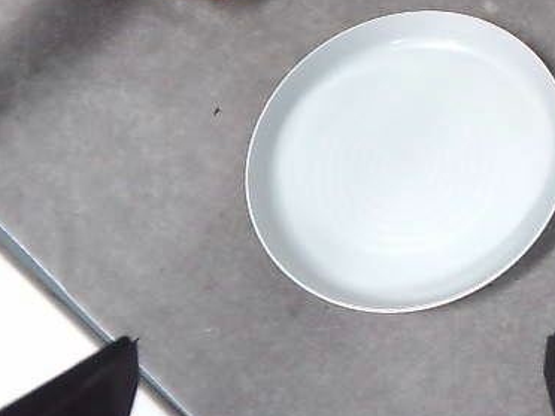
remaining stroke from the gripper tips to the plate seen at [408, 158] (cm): 26.6
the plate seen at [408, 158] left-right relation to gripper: right
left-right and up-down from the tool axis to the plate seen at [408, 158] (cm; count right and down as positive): (3.8, 4.9)
